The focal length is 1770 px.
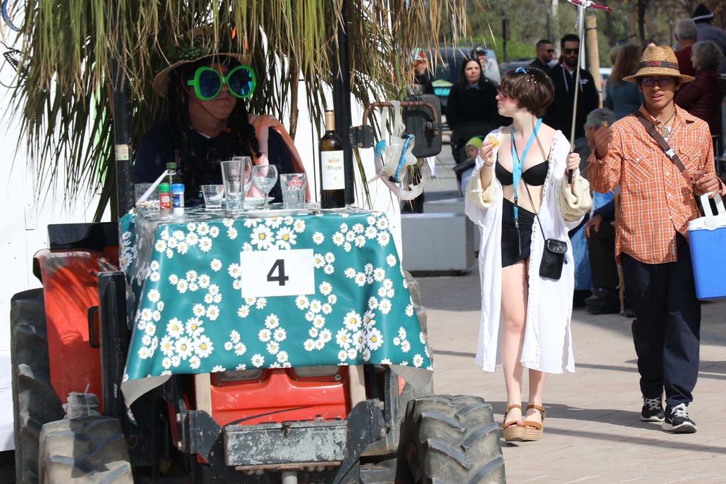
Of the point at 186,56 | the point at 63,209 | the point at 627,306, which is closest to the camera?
the point at 186,56

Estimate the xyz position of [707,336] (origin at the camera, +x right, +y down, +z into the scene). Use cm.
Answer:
(260, 71, 1333)

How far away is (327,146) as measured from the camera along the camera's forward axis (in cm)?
691

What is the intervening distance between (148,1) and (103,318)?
45.1 inches

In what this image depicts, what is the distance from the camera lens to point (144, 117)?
7704 mm

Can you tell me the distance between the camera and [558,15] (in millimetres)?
57449

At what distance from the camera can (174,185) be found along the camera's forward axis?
6.35 metres

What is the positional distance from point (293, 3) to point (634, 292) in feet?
13.0

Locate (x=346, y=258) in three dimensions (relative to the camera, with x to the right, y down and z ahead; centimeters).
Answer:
(-5, 5, 577)

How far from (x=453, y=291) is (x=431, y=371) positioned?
37.2 feet

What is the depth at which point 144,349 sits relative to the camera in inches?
222

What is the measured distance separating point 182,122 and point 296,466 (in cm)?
217

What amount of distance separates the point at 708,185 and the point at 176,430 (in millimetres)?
4615

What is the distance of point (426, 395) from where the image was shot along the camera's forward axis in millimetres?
6147

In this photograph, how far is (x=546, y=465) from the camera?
9.05 meters

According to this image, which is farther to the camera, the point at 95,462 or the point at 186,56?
the point at 186,56

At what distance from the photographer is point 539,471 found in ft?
29.2

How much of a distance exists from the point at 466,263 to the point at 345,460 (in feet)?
42.5

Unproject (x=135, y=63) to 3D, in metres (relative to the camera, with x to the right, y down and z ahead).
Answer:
(-0.84, -0.66, 6.61)

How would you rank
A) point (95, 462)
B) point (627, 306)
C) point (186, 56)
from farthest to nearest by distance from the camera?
point (627, 306), point (186, 56), point (95, 462)

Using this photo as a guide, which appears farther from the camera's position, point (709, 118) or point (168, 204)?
point (709, 118)

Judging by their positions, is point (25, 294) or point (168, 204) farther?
point (25, 294)

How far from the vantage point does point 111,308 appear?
6.09 m
